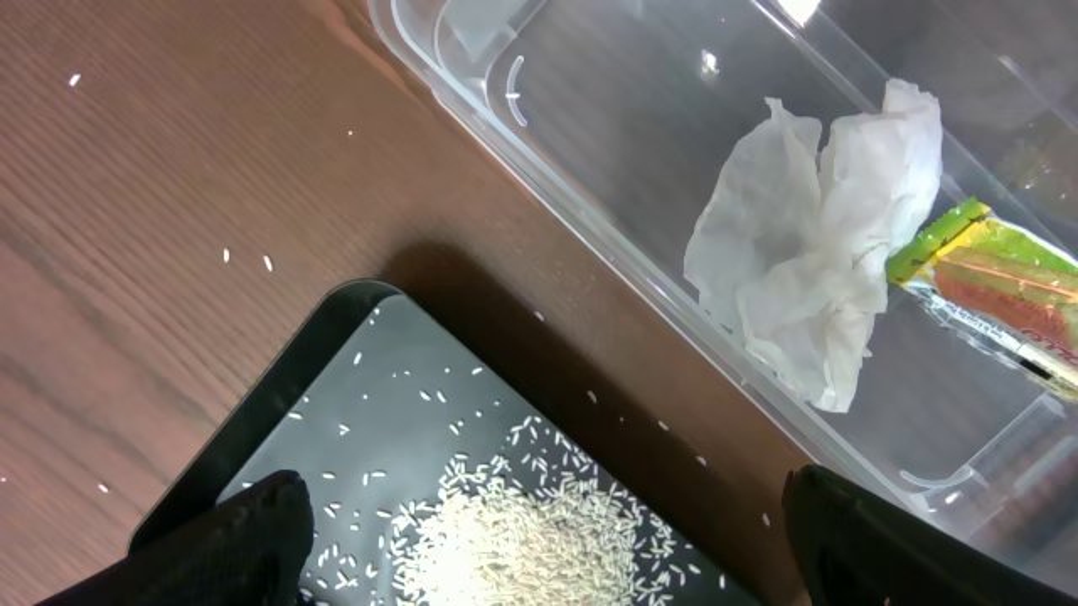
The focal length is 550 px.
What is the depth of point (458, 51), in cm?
25.5
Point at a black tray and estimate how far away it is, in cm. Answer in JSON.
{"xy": [320, 419], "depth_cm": 27.2}
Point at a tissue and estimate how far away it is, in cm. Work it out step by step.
Location: (809, 236)
Endpoints: (717, 185), (890, 256)
Size in pixels = sqrt((890 - 717)**2 + (256 - 185)**2) = 187 px
Physical size ~ 7.4 cm
Depth = focal length * physical size / size in pixels = 550 * 7.4 / 187 = 21.8 cm
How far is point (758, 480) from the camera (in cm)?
26.4
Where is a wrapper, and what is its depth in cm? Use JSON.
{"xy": [994, 295], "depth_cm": 22.5}
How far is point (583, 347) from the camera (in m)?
0.264
